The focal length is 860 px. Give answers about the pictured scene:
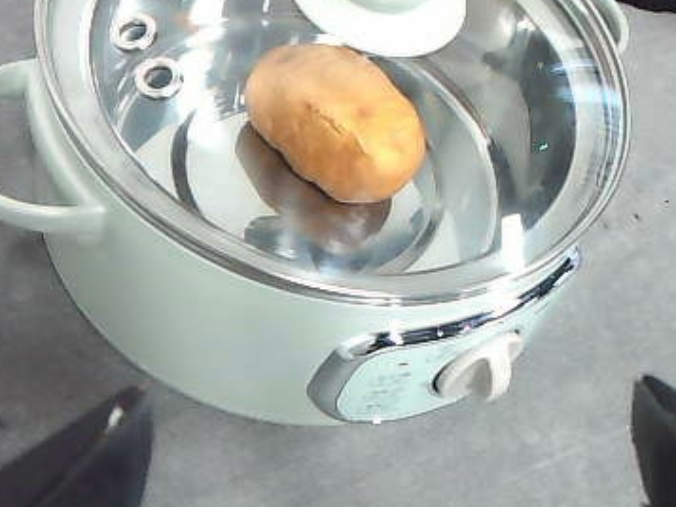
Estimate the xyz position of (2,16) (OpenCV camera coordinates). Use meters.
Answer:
(-0.189, -0.135, 0.497)

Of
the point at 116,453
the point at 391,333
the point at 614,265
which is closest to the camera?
the point at 116,453

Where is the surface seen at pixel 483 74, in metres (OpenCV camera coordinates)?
(0.076, -0.094, 0.440)

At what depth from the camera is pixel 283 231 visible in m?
0.421

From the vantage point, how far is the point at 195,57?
0.424 m

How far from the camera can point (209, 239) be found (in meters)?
0.289

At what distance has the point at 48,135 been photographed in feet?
1.035

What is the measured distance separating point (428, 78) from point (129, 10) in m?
0.168

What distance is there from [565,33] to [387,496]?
231 mm

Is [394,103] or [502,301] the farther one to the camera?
[394,103]

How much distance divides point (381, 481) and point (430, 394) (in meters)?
0.073

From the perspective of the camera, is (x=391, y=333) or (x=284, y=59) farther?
(x=284, y=59)

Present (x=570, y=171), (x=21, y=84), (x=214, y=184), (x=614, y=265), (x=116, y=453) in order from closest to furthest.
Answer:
(x=116, y=453)
(x=21, y=84)
(x=570, y=171)
(x=214, y=184)
(x=614, y=265)

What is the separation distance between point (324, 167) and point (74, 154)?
12.0 cm

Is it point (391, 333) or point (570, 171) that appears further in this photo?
point (570, 171)

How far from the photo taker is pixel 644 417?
119 millimetres

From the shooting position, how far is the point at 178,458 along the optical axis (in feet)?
1.283

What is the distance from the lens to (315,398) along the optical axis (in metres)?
0.341

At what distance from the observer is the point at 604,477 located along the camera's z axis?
42.9cm

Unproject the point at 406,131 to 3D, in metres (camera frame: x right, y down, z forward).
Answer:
(0.031, -0.056, 0.387)

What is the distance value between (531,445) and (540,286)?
0.136 meters

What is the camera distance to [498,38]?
1.379 ft

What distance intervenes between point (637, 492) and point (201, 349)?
0.775 feet
